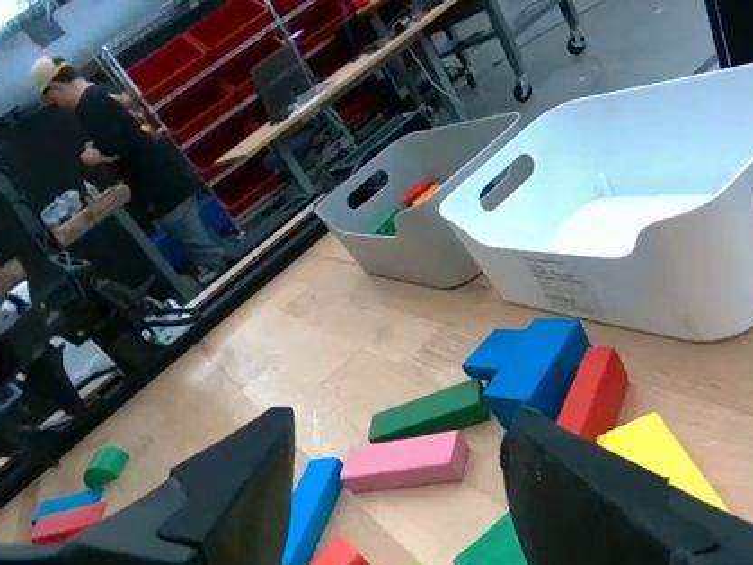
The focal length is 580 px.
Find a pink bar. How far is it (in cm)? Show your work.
Position in the image: (425, 459)
Opposite edges: (402, 441), (407, 485)
Apparent size = √((407 − 402)² + (485 − 441)²) = 44 px
Real size ≈ 2.5 cm
Distance = focal length × real size / apparent size = 580 × 2.5 / 44 = 33.0 cm
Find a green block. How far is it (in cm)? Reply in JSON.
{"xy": [493, 560], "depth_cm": 23.4}
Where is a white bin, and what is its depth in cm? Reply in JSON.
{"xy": [644, 150], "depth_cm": 39.2}
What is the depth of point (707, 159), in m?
0.359
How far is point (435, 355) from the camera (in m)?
0.423
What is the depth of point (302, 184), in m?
3.399
